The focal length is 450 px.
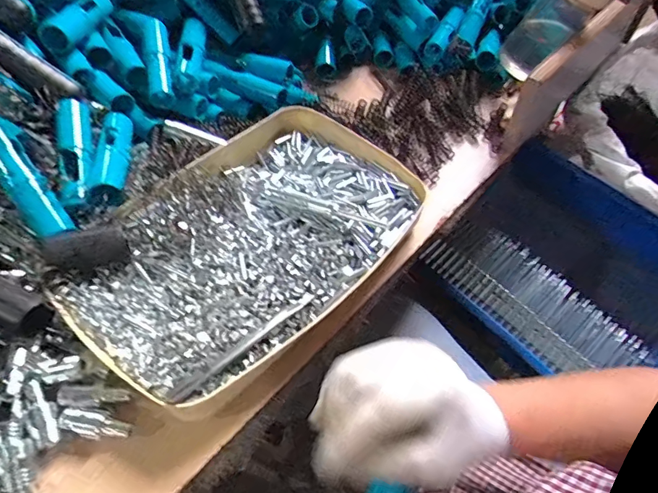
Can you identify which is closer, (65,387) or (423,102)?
(65,387)

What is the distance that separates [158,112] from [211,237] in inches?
7.59

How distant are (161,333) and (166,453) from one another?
95 mm

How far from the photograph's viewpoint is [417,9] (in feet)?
2.200

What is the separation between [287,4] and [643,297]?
2.201 ft

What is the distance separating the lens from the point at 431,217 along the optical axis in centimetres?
52.8

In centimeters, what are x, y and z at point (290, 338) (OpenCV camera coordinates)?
(-3.2, 7.8, 38.9)

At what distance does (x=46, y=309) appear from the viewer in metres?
0.394

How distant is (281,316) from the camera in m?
0.400

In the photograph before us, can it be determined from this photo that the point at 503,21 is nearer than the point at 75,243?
No

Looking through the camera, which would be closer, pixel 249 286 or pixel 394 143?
pixel 249 286

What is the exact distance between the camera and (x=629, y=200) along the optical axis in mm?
665

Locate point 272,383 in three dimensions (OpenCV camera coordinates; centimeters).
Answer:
(-5.0, 12.3, 41.4)

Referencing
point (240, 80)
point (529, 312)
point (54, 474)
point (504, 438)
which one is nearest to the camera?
point (504, 438)

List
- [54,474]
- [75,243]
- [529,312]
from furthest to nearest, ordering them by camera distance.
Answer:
[529,312], [75,243], [54,474]

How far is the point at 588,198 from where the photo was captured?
0.698 meters

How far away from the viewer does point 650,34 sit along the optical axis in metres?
0.827

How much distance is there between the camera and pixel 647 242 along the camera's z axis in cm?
65.2

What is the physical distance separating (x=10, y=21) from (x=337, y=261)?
415 millimetres

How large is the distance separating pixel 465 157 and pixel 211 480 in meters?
0.467

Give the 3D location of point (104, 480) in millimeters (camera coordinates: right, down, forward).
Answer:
(-170, 179, 362)

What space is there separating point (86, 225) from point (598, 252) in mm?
698

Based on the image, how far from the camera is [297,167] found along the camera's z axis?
544 mm
